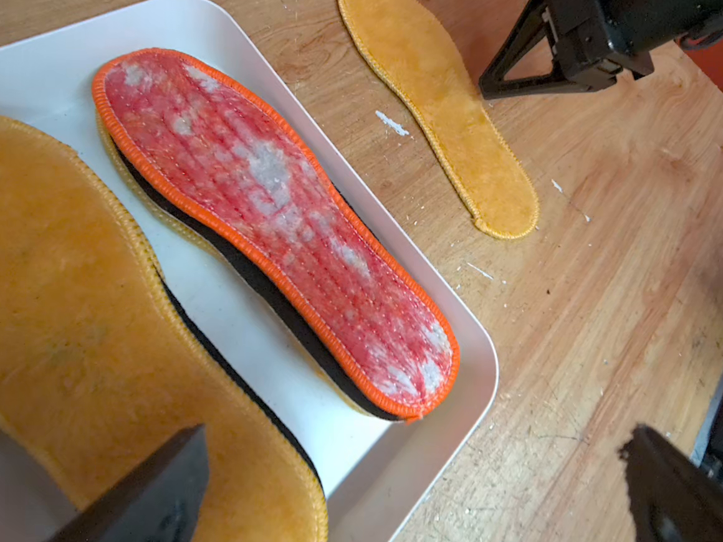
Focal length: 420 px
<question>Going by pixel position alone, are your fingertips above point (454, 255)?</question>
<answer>No</answer>
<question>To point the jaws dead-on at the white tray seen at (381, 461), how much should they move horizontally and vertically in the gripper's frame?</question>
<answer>Left by 15 mm, down by 115 mm</answer>
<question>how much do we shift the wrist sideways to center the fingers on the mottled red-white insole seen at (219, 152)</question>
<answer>Left by 100 mm</answer>
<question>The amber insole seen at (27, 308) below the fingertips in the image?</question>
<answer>No</answer>
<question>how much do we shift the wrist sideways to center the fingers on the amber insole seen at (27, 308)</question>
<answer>Left by 147 mm</answer>
